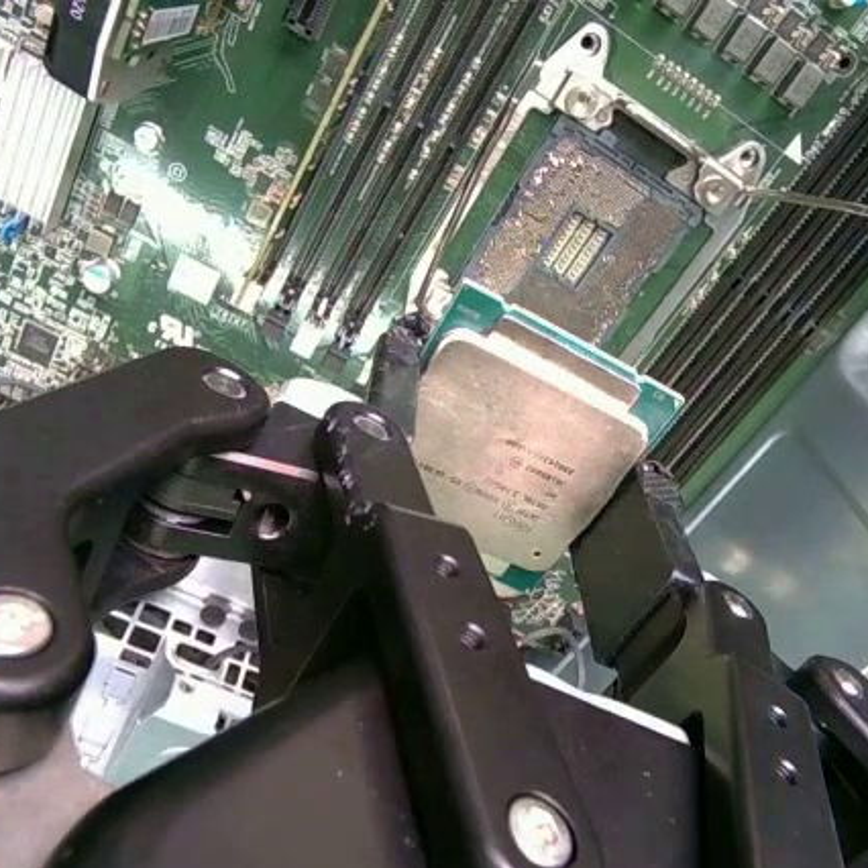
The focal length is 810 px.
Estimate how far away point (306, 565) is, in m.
0.11
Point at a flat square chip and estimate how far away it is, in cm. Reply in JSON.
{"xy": [524, 459], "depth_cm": 14.6}
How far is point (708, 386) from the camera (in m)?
0.27
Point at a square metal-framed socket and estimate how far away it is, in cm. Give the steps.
Location: (593, 212)
Edge pixels: (514, 194), (646, 279)
Size in the image = sqrt((646 - 514)^2 + (279 - 194)^2) = 157 px
Real size ≈ 4.8 cm
Depth = focal length * real size / size in the image = 810 * 4.8 / 157 = 24.8 cm
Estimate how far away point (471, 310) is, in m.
0.14
